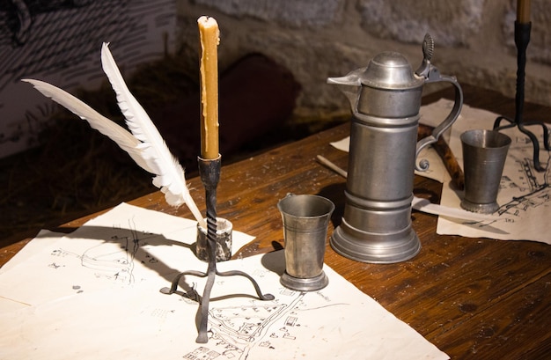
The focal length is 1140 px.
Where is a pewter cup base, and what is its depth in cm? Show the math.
Position in the image: (304, 282)
Opposite edges: (280, 282), (328, 282)
Size in pixels = 328 − 280 = 48 px
Real size ≈ 6.2 cm
Depth = focal length × real size ÷ size in pixels = 1140 × 6.2 ÷ 48 = 147.2 cm
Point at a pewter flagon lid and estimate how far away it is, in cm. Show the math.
Position in the image: (390, 73)
Opposite edges: (365, 69), (424, 79)
Size in pixels = √((424 − 365)² + (79 − 69)²) = 60 px
Real size ≈ 7.8 cm
Depth = focal length × real size ÷ size in pixels = 1140 × 7.8 ÷ 60 = 148.2 cm
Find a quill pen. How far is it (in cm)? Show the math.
Position in the image: (135, 140)
Opposite edges: (39, 80), (206, 226)
Size in pixels = √((206 − 39)² + (226 − 80)²) = 222 px
Real size ≈ 29.0 cm
Depth = focal length × real size ÷ size in pixels = 1140 × 29.0 ÷ 222 = 148.9 cm
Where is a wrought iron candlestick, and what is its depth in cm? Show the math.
Position in the image: (212, 271)
Opposite edges: (207, 340), (210, 160)
Size in pixels = √((210 − 207)² + (340 − 160)²) = 180 px
Real size ≈ 21.6 cm
Depth = focal length × real size ÷ size in pixels = 1140 × 21.6 ÷ 180 = 136.8 cm
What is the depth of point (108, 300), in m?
1.425
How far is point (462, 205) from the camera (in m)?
1.711
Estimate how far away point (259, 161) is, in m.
1.860
